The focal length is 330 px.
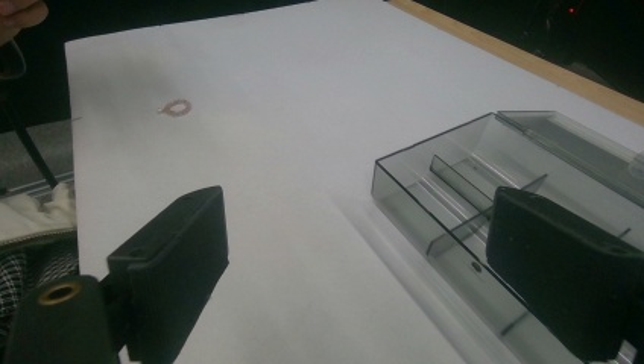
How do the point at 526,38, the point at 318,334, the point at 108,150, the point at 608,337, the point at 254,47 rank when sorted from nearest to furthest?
1. the point at 608,337
2. the point at 318,334
3. the point at 108,150
4. the point at 254,47
5. the point at 526,38

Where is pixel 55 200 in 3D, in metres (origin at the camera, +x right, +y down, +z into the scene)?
(-0.263, 0.019, 0.324)

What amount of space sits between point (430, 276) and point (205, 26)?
48.6cm

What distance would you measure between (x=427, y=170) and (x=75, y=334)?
0.255 m

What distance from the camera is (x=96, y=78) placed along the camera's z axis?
38.5cm

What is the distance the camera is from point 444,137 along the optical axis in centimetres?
25.1

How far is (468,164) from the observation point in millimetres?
288

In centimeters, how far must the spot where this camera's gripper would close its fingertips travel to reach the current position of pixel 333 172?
17.0

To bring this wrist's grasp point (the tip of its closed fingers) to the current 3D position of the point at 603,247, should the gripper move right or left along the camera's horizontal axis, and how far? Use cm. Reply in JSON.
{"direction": "right", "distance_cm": 4.6}

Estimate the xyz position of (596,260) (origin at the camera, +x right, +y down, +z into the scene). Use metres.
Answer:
(0.054, 0.015, 0.064)

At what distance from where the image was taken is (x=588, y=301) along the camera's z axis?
6.6 centimetres

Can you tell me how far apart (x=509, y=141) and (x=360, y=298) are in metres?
0.176

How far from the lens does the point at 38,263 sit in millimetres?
248

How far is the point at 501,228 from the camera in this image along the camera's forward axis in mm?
88

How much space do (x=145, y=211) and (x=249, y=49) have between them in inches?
11.47

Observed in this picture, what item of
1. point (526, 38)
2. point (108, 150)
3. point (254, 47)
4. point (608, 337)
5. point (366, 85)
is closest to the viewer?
point (608, 337)

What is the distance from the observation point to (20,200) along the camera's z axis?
31.6cm

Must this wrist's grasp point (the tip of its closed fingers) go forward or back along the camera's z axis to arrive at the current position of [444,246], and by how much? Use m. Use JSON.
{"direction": "forward", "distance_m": 0.083}

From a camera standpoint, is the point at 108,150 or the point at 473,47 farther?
the point at 473,47

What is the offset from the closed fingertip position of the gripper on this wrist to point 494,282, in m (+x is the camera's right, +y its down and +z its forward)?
(0.080, 0.046, 0.057)

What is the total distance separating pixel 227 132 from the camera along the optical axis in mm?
317

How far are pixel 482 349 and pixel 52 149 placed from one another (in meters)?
1.652

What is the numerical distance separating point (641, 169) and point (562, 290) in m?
0.315

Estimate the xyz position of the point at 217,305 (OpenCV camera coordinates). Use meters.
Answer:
(-0.062, 0.074, 0.197)

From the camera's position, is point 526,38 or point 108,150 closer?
point 108,150

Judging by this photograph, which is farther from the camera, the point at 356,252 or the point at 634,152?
the point at 634,152

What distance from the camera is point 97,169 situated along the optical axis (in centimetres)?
27.7
